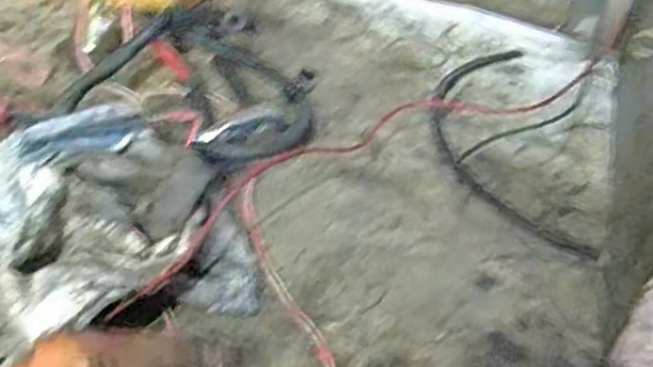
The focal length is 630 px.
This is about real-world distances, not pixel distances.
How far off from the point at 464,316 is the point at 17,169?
12.93 inches

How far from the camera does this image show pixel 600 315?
461mm

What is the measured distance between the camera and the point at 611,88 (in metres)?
0.69

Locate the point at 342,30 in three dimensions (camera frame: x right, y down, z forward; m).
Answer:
(0.020, -0.187, 0.747)

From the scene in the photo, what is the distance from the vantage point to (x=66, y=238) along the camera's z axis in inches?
17.35

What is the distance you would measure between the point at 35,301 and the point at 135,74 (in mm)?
307

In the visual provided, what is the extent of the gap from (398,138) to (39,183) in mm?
305

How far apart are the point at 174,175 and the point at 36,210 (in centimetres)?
8.8

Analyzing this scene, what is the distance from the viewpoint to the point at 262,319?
433mm

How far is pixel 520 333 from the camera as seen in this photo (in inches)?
17.47

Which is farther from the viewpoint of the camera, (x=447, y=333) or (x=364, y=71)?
(x=364, y=71)

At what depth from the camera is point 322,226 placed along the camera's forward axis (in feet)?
1.66

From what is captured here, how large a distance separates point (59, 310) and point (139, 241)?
6.9 cm

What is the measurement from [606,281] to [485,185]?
0.12 m

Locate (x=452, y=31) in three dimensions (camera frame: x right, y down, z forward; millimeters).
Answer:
(160, -193, 772)

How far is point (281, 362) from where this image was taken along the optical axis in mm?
413

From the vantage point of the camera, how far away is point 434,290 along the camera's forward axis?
464 millimetres

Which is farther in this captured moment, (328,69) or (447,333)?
(328,69)

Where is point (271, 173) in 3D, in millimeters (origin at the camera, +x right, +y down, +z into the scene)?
(-45, -10, 533)

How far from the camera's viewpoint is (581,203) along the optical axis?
0.54 meters

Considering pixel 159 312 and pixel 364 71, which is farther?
pixel 364 71
